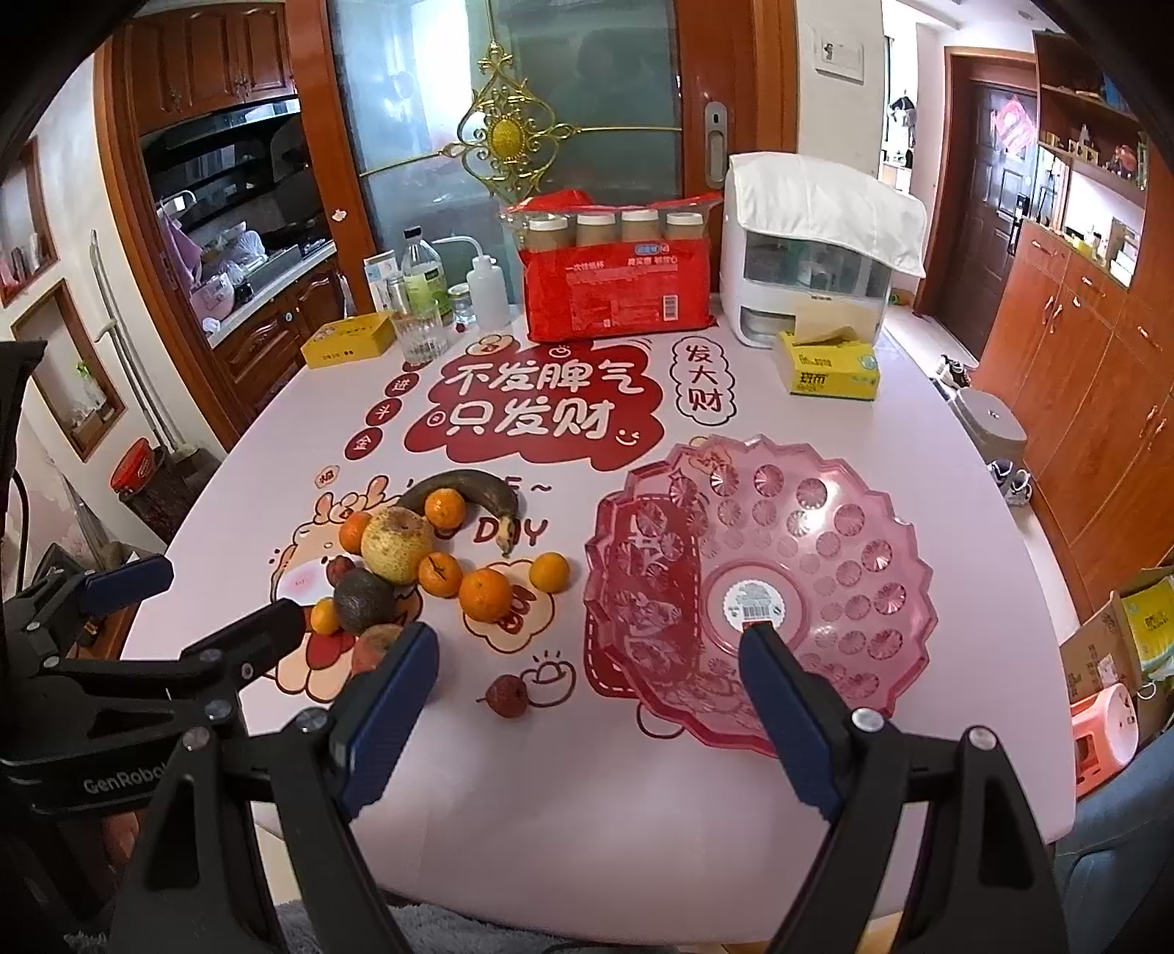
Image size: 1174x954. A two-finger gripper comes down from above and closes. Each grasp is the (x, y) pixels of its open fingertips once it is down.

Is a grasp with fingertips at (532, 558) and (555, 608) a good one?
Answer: Yes

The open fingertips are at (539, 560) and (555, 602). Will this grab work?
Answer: Yes

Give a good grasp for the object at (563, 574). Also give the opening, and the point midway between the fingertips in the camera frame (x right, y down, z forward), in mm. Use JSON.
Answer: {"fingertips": [[537, 606], [569, 556]], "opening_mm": 56, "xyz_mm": [-30, 65, 382]}

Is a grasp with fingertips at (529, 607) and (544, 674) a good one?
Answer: No

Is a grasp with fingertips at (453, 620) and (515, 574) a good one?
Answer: Yes

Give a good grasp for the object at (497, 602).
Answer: [[456, 622], [523, 586]]

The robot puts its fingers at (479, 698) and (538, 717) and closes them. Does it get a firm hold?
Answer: Yes

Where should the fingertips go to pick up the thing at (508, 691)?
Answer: [[484, 719], [537, 677]]

